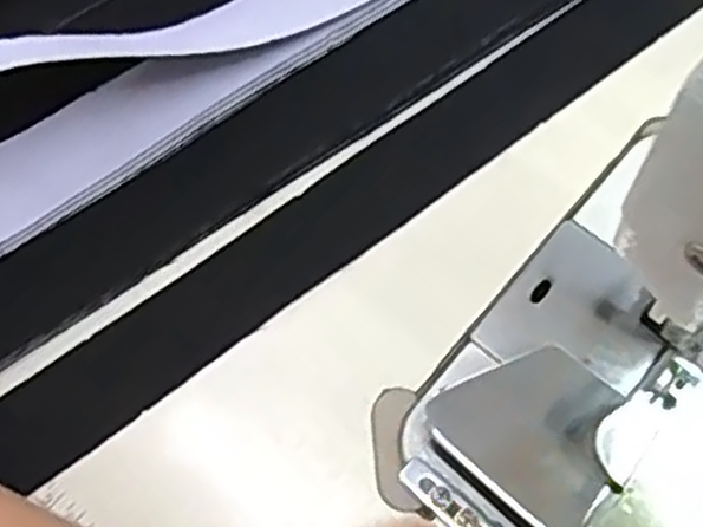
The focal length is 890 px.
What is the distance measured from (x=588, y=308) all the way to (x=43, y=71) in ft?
0.711

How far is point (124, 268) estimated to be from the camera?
0.333 m

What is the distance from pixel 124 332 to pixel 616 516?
183mm

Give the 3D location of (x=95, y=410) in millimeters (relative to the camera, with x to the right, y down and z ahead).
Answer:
(-90, 51, 316)

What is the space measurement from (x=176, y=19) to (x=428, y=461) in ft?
0.673

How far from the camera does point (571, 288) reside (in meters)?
0.332

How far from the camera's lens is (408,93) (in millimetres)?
360

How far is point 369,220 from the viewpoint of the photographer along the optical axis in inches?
13.48

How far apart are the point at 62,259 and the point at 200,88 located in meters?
0.087

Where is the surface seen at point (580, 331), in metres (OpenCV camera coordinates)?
(0.083, 0.024, 0.327)

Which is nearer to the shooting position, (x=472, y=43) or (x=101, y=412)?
(x=101, y=412)

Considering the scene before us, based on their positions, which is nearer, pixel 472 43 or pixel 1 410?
pixel 1 410

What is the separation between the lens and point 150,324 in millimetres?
330

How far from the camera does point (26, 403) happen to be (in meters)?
0.319

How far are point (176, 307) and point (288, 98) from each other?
96mm

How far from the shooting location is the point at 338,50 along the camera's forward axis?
366 mm

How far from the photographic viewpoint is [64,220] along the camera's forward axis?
13.33 inches

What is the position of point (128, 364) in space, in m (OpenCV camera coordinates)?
(-0.081, 0.036, 0.324)

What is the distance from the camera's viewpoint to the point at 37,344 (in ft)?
1.062

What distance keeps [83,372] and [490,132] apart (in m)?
0.181

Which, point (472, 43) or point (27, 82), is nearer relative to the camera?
point (27, 82)
